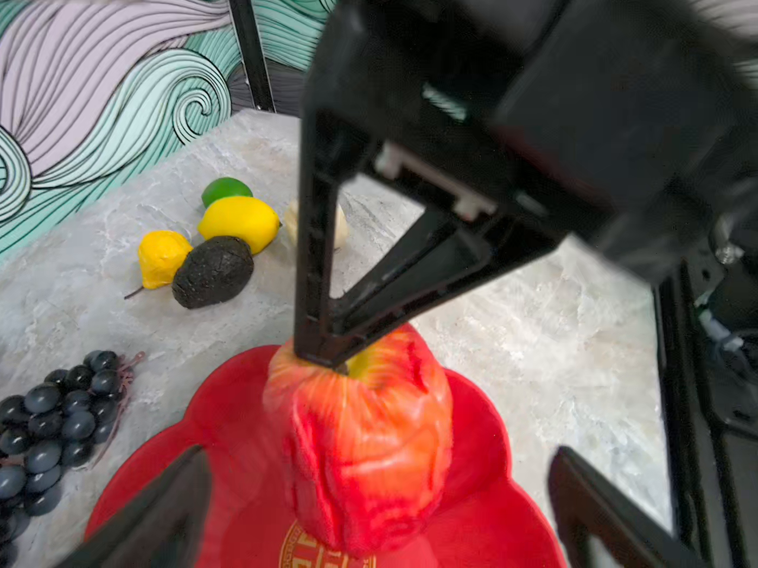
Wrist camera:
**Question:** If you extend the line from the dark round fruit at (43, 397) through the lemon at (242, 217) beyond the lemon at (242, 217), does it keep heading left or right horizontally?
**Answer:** Right.

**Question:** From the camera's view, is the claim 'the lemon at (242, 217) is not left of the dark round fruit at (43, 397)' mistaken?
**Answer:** No.

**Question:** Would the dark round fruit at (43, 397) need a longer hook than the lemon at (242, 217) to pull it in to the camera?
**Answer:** No.

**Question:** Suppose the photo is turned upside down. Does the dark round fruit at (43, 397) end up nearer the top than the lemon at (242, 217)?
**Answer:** Yes.

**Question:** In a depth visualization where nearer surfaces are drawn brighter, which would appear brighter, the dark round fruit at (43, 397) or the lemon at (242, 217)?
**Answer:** The dark round fruit.

